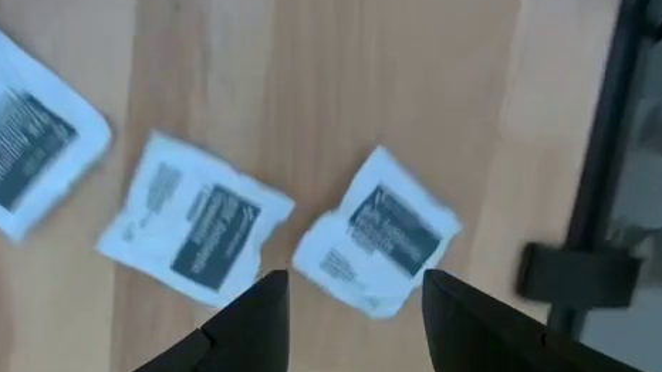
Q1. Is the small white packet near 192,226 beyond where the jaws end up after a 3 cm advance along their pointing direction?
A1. yes

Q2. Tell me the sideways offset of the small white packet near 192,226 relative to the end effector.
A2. left 5.4 cm

